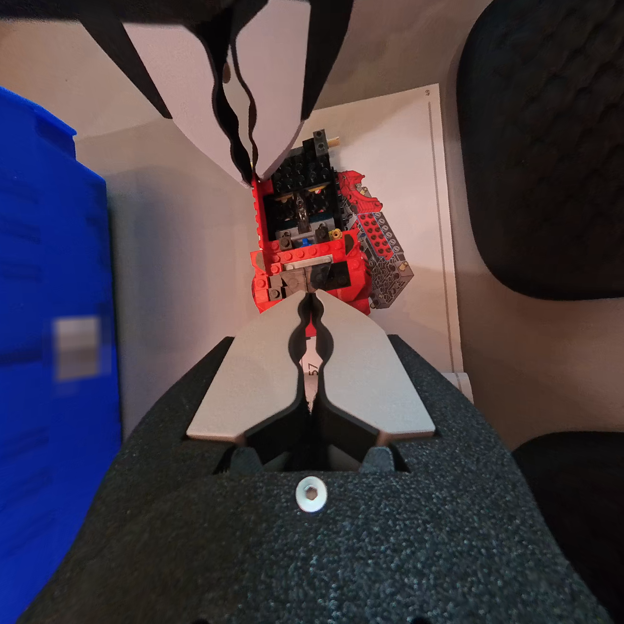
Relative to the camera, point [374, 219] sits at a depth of 17.4 cm.
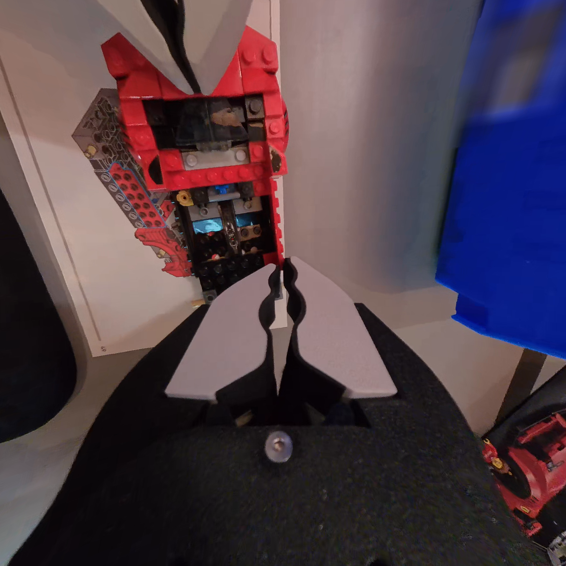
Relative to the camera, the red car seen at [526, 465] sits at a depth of 27.7 cm.
